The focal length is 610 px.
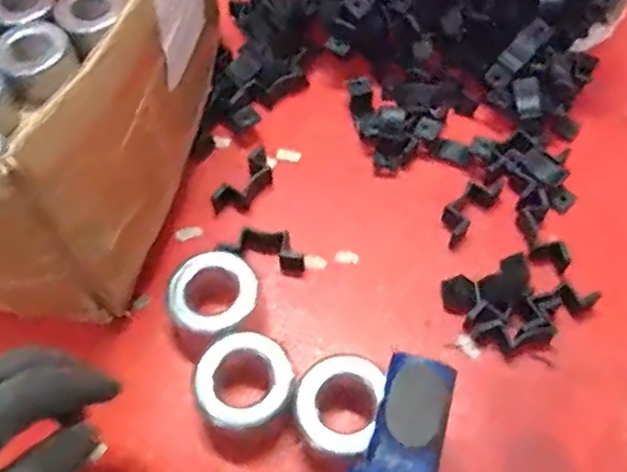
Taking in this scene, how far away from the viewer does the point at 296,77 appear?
1.755 ft

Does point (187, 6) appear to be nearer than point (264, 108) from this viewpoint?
Yes

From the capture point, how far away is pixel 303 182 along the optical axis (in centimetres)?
49.6

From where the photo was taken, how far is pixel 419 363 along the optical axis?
1.090ft

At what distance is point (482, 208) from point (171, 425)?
275mm

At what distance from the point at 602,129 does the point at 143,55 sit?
0.375m

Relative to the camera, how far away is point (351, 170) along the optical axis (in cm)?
50.1

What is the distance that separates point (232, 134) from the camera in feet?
1.705

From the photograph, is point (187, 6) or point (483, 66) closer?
point (187, 6)

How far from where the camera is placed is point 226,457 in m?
0.385

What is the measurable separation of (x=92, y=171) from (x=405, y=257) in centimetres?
23.1

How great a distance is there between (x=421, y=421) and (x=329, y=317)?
0.436 feet

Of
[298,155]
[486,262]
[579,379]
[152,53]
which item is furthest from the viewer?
[298,155]

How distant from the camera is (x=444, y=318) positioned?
0.430 metres

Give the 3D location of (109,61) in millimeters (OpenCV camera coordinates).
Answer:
(-108, -92, 322)

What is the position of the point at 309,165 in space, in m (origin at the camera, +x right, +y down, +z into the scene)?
(-0.003, -0.059, 0.504)

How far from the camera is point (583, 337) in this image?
41.7cm

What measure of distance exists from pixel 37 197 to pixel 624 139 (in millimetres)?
448

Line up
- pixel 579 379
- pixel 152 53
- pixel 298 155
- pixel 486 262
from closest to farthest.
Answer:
1. pixel 152 53
2. pixel 579 379
3. pixel 486 262
4. pixel 298 155

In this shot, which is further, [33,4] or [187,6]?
[33,4]

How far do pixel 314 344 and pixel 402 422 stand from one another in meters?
0.120

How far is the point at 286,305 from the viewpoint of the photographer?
436mm

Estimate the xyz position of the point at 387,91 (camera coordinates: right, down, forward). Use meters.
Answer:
(0.064, -0.126, 0.531)
